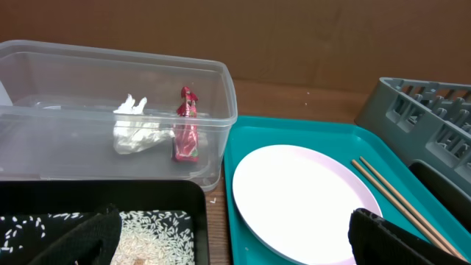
Question: What's the approach-axis offset to the plate at (299,193) from the fingertips in mm? A rough figure will do. Tell me briefly.
Answer: Estimated 178 millimetres.

Question: For alignment with the plate at (299,193), is a left correction of the hand required?
Answer: nope

Question: camera to the teal tray at (342,140) distance pls
(Unit: mm) A rough figure will do. Tell me briefly.
Answer: 447 millimetres, roughly.

Question: What's the left-right separation from the fingertips to the teal tray at (342,140) in mm? A rough figure will do. Tell me briefly.
Answer: For the teal tray at (342,140): 199 millimetres to the right.

